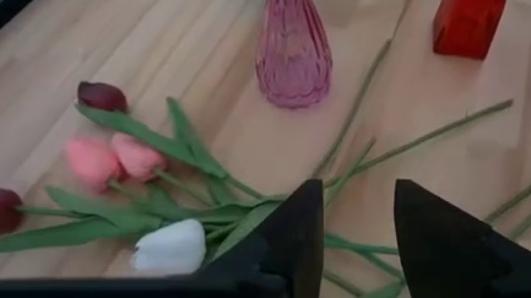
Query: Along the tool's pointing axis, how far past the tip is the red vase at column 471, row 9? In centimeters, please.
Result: The forward offset of the red vase at column 471, row 9 from the gripper's fingertips along the approach axis is 26.9 cm.
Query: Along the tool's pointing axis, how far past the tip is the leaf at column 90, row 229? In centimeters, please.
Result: The forward offset of the leaf at column 90, row 229 from the gripper's fingertips along the approach axis is 15.5 cm.
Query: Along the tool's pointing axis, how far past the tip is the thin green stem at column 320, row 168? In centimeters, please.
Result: The forward offset of the thin green stem at column 320, row 168 from the gripper's fingertips along the approach axis is 20.1 cm.
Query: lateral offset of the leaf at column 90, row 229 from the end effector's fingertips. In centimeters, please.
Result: Measured left/right from the fingertips, the leaf at column 90, row 229 sits 18.6 cm left.
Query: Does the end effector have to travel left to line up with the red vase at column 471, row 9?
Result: no
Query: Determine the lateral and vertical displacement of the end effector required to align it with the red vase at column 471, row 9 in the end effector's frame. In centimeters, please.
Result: To line the gripper up with the red vase at column 471, row 9 in its own frame, it should move 11.8 cm right and 3.8 cm up.
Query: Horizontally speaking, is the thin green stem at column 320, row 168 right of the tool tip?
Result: no
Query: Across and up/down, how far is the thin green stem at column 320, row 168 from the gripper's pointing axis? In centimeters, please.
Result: In the gripper's frame, pointing the fingers straight at the thin green stem at column 320, row 168 calls for a shift of 1.5 cm left and 8.5 cm down.
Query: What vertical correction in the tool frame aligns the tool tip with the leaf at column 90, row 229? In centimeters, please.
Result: The gripper's vertical error to the leaf at column 90, row 229, expressed in its own frame, is 11.5 cm down.
